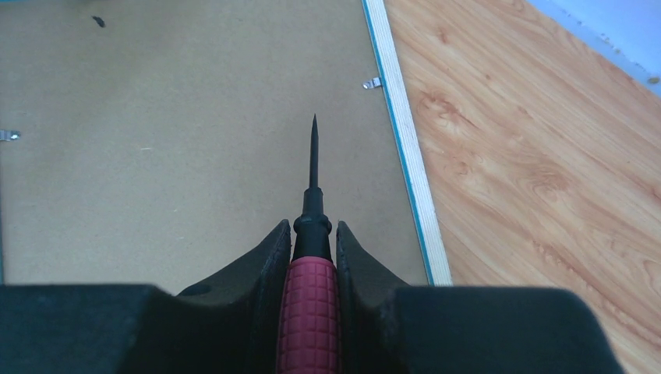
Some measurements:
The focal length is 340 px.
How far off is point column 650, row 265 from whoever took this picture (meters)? 0.293 m
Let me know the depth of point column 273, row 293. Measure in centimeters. 10.0 cm
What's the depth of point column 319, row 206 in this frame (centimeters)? 14.9 cm
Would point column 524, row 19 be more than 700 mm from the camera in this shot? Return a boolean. false
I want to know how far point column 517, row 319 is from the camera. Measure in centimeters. 3.2 cm
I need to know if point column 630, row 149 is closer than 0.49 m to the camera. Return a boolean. true
